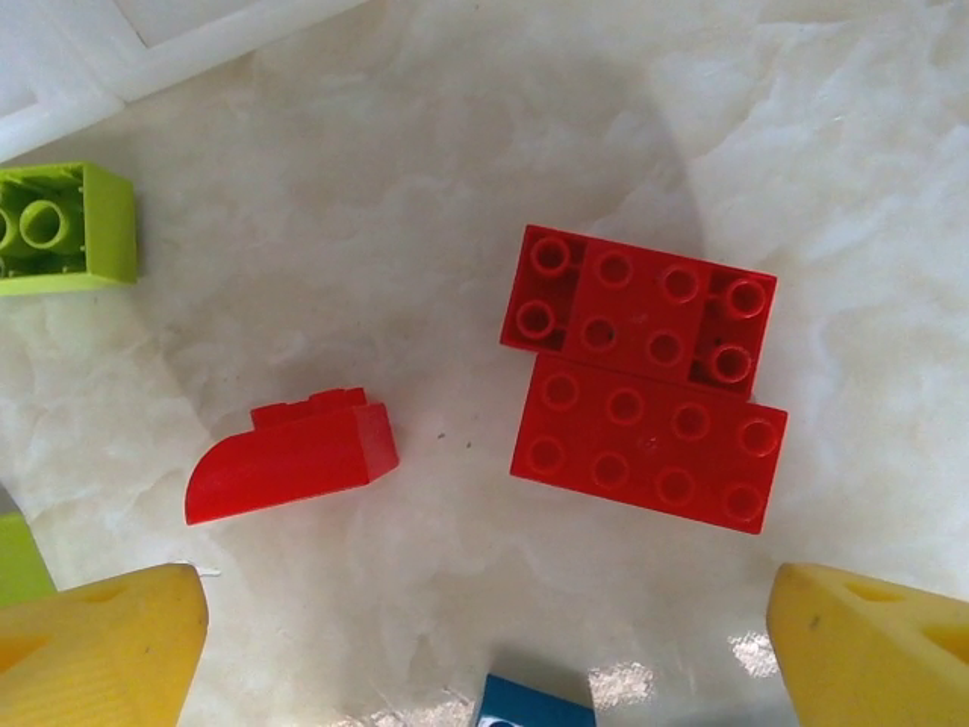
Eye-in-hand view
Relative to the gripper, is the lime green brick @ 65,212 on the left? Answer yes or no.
yes

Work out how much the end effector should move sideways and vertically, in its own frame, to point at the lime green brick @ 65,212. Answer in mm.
Move 116 mm left and 41 mm up.

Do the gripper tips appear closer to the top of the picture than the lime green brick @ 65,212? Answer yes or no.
No.

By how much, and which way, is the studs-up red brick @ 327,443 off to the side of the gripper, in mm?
38 mm left, more or less.

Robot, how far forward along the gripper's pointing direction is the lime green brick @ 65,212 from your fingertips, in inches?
About 3.8 in.

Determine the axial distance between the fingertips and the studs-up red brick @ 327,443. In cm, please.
That'd be 5.3 cm.

